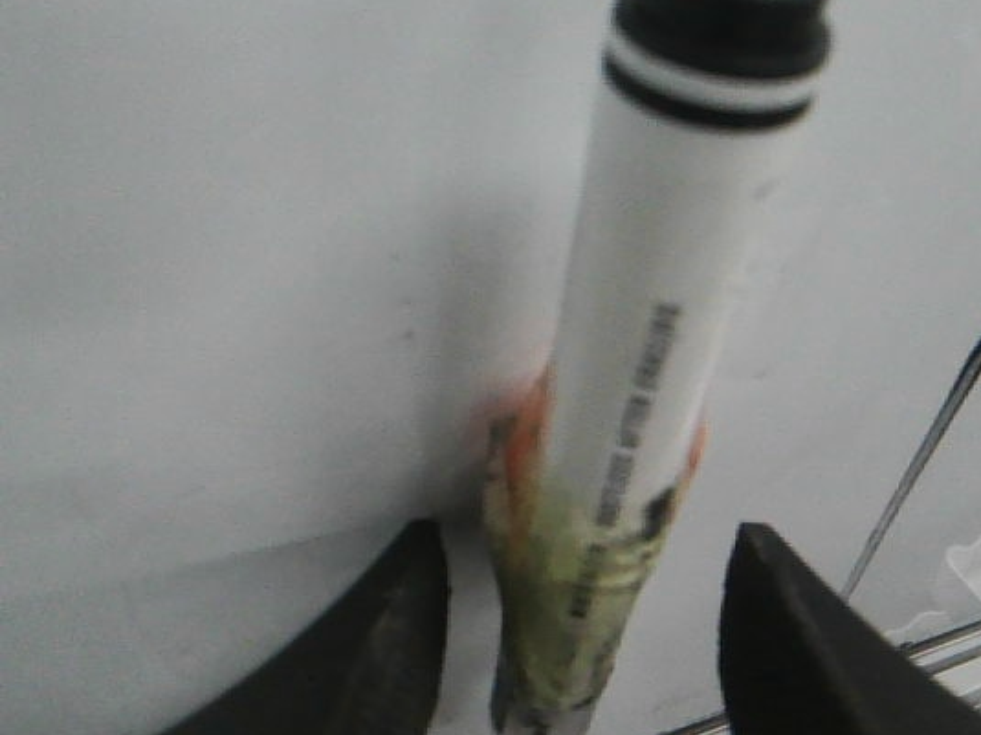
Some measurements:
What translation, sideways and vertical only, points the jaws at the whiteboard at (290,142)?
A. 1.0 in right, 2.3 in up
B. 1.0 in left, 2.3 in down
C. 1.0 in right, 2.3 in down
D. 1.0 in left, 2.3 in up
D

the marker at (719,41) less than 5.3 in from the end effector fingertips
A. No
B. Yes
B

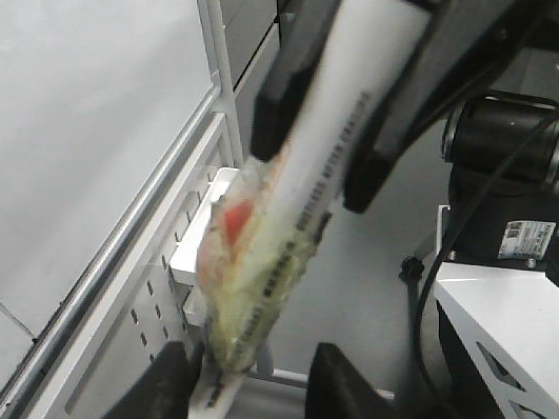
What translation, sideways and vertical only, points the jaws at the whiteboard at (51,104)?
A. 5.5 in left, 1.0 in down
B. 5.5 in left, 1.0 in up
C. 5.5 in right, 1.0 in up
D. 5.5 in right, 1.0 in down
B

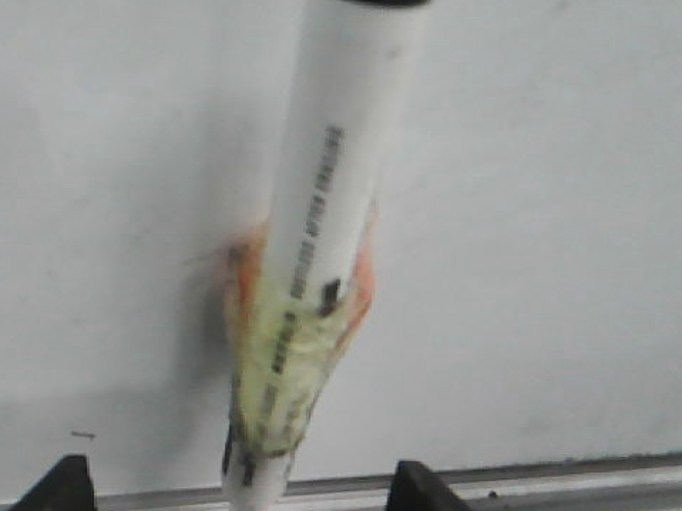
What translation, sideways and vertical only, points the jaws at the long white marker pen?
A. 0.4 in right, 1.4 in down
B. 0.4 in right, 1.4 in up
B

